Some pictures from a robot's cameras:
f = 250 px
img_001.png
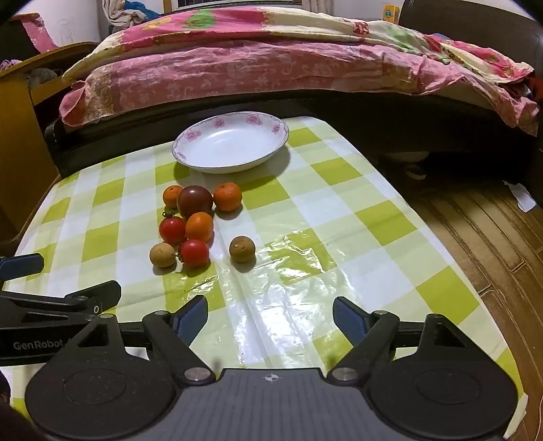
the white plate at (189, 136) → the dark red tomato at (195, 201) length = 7.4 inches
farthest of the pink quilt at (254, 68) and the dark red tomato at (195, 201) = the pink quilt
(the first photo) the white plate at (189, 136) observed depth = 15.2 inches
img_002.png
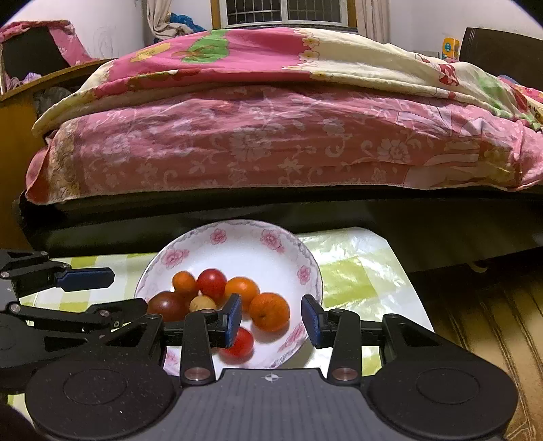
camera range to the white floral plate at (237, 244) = 11.2 inches
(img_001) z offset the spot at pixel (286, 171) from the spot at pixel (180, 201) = 3.1 inches
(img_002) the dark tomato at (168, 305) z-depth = 7.9 inches
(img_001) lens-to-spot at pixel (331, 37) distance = 15.2 inches
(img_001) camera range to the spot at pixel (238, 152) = 14.7 inches
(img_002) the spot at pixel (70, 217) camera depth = 11.4 inches
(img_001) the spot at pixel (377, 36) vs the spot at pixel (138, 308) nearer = the spot at pixel (138, 308)
